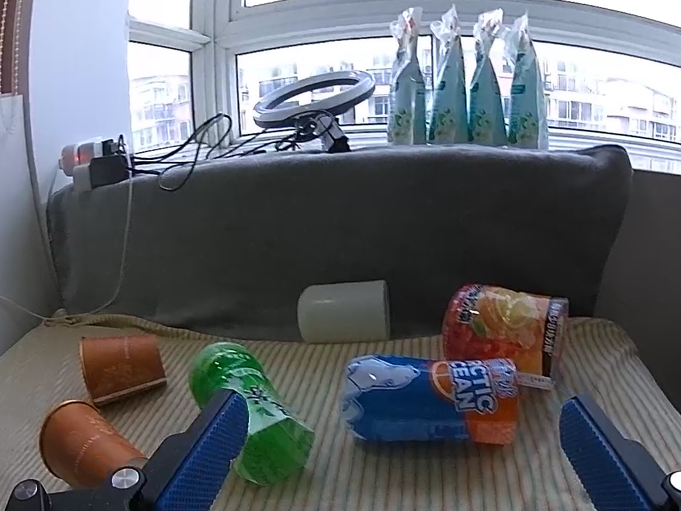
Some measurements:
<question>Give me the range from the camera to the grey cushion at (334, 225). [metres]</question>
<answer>Roughly 0.438 m</answer>
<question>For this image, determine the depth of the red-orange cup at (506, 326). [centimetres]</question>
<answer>Roughly 30.4 cm</answer>
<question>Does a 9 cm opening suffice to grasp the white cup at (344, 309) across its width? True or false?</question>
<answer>True</answer>
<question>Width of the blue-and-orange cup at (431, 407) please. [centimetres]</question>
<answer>Roughly 5.9 cm</answer>
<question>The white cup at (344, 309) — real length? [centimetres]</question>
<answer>Roughly 10.2 cm</answer>
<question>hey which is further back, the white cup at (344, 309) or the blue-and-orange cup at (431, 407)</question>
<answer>The white cup</answer>
